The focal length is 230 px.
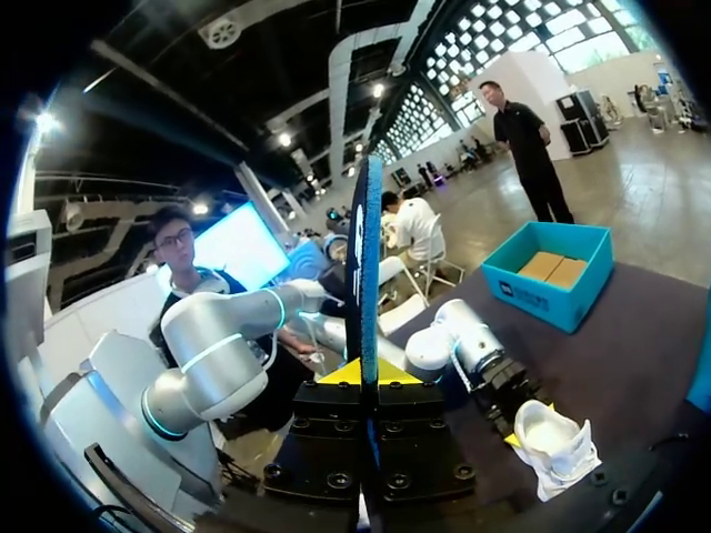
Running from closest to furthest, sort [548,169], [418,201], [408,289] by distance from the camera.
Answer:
[548,169]
[418,201]
[408,289]

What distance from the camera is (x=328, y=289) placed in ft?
8.992

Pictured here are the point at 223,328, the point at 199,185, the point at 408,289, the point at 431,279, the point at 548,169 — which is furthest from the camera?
the point at 199,185

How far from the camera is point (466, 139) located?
6408 millimetres

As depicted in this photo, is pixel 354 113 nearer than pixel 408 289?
No

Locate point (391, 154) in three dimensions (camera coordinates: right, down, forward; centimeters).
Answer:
(69.3, -401.5, 721.9)

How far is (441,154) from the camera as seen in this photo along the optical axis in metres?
7.044

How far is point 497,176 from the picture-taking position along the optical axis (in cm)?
551.8

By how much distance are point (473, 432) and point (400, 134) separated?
327.48 inches

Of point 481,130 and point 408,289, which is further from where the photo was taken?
point 481,130

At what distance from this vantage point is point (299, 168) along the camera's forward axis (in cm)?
700.7

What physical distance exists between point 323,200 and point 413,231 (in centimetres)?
574.3

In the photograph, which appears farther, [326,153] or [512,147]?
[326,153]

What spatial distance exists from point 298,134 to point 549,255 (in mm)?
7095

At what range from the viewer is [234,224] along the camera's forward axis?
1.610 meters

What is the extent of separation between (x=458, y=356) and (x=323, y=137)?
25.152 ft

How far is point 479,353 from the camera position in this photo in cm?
42.4

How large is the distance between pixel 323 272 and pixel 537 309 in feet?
8.451

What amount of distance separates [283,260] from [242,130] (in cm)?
524.0

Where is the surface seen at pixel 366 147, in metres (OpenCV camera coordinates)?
(-0.175, -4.276, 7.134)

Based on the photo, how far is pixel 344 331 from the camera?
1.979 feet

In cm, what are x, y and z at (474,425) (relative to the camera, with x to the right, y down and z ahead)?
(23.4, 34.6, 40.8)

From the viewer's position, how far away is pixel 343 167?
721.7cm
